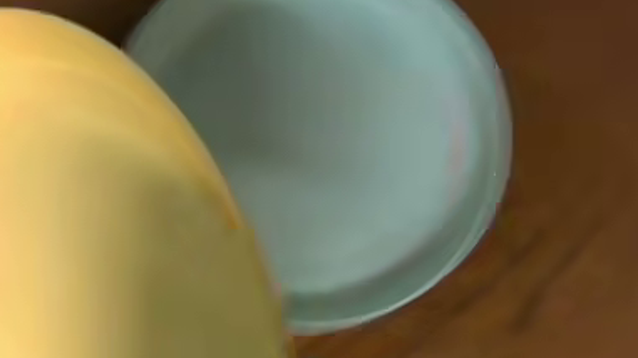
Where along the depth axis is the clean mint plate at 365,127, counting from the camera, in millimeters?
271

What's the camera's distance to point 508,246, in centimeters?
26.2

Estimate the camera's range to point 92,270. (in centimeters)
12.8

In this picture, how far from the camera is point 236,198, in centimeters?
25.9

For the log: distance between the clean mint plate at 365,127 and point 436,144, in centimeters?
3.5

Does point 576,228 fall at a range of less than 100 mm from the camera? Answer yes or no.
no

